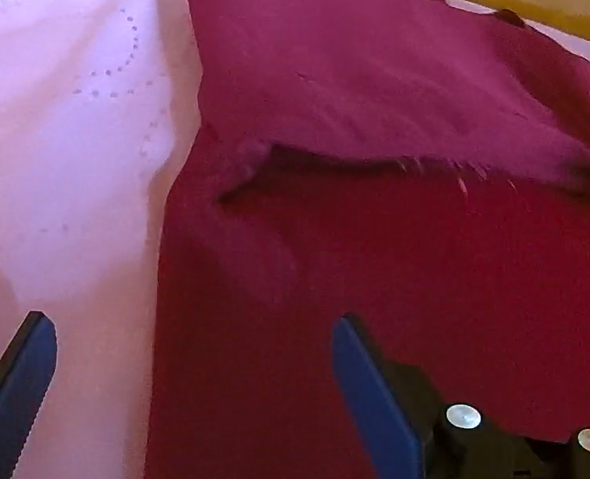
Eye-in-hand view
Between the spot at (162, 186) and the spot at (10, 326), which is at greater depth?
The spot at (162, 186)
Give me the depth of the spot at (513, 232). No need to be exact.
Approx. 23 centimetres
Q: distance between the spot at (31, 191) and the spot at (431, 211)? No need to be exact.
Approx. 18 centimetres
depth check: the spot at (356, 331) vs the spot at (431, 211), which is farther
The spot at (431, 211)
